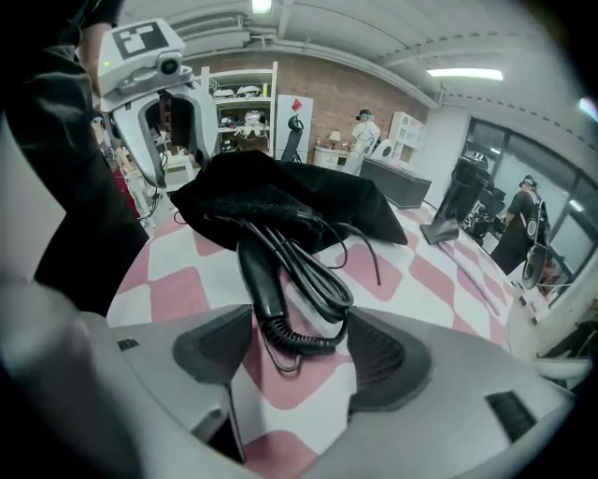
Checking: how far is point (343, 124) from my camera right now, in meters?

2.426

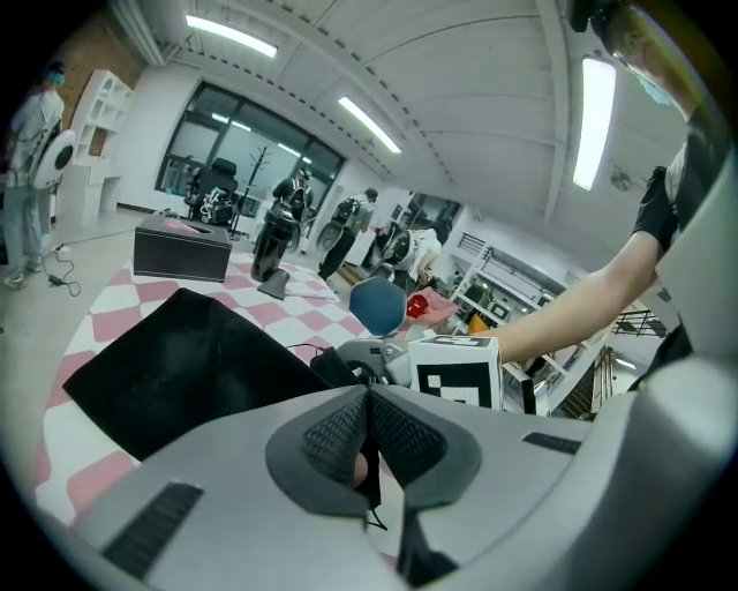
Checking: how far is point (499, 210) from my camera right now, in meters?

2.662

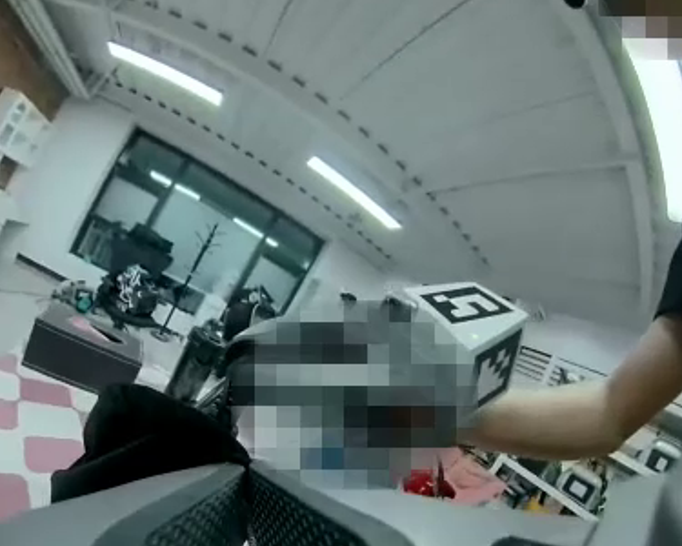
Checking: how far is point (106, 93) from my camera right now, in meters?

2.685

